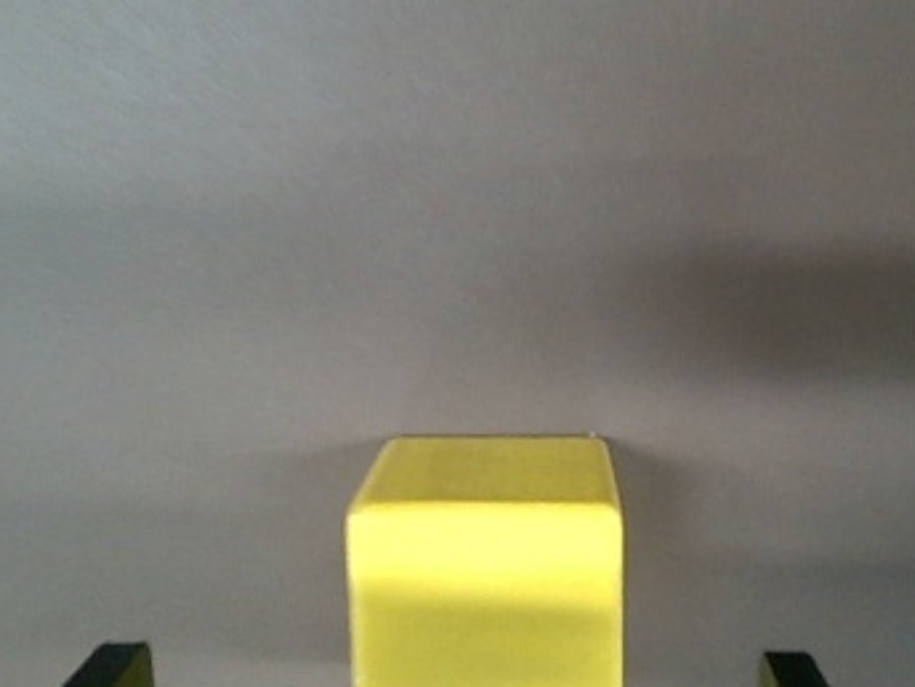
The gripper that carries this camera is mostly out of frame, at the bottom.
Prompt: how much do we shift the wrist sideways to center the fingers on the block seen at 488,597
(Unit: meters) Reply in plain English.
Response: Looks like 0.003 m right.

Prompt: Vertically, in the gripper's view, how far is the block seen at 488,597 from the jaws' center line, in meters? Reply in plain English.
Response: Shift 0.006 m up to line up.

Prompt: Where along the depth axis is the block seen at 488,597, counting from the camera, in meters? Reply in plain English.
Response: Around 0.181 m.

